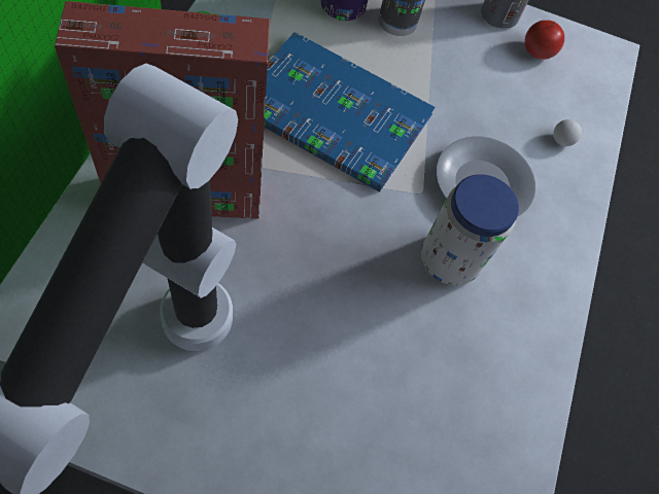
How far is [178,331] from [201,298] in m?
0.086

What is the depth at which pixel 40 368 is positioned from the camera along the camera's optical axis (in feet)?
1.426

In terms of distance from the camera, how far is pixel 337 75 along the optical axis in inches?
39.43

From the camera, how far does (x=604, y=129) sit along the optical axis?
1.039m

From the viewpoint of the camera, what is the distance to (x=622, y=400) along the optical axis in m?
1.714

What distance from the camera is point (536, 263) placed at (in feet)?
2.994

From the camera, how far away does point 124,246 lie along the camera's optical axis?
1.483ft

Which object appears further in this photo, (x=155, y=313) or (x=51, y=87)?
(x=51, y=87)

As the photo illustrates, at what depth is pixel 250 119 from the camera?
704mm

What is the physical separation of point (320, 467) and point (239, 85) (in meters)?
0.427

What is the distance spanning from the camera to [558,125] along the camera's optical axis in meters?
0.993

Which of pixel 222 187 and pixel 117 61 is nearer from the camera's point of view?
pixel 117 61

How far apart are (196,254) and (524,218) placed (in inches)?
20.43

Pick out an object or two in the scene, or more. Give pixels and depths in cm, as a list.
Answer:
- ball (567, 133): 98.1 cm
- jar (470, 228): 75.9 cm
- book (341, 111): 97.1 cm

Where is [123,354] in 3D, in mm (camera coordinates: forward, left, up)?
(787, 243, -127)

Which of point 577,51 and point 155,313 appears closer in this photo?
point 155,313

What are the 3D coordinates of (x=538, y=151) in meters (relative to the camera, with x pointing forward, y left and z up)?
(1.002, -0.313, 0.143)

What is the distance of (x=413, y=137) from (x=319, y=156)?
140 mm
